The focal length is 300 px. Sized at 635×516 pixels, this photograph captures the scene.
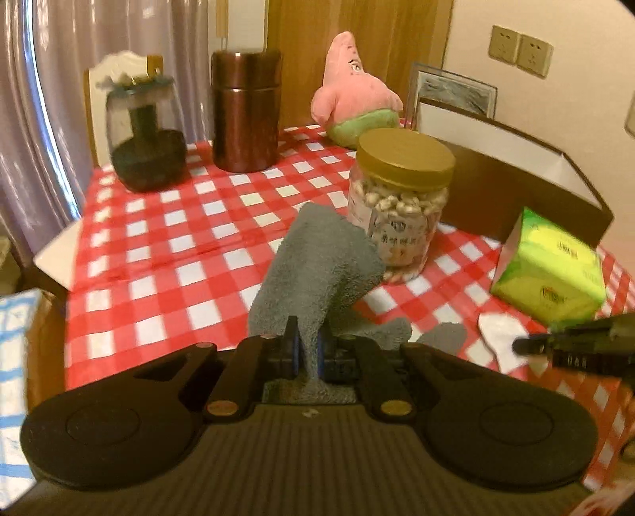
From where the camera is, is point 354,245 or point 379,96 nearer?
point 354,245

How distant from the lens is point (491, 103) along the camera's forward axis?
0.536 meters

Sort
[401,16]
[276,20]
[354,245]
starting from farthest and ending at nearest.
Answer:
1. [401,16]
2. [276,20]
3. [354,245]

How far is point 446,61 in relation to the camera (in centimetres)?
63.8

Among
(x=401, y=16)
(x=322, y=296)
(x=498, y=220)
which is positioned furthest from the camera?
(x=401, y=16)

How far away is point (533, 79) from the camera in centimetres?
43.7

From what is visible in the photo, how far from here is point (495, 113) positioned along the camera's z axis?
57.2 centimetres

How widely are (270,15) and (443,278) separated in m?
0.532

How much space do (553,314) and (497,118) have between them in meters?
0.554

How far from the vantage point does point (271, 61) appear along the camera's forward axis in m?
0.364

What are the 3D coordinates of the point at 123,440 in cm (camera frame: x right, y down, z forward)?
(-3.7, 3.7, 4.1)

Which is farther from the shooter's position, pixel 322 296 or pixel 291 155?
pixel 291 155

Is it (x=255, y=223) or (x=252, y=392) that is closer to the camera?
(x=252, y=392)

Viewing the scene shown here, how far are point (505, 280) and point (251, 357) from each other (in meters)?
0.302

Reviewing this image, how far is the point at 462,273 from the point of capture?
1.064 ft

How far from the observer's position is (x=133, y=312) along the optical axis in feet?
0.824

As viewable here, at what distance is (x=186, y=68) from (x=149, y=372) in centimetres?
141.2

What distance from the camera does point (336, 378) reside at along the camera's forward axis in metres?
0.093

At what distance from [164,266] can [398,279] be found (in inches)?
9.99

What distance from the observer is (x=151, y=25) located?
834 millimetres

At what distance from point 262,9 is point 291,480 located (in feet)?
2.113

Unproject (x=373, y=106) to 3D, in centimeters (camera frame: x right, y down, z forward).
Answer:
(11.3, -25.9, 47.5)

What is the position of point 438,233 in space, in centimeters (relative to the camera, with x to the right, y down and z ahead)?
(17.3, -2.5, 37.5)
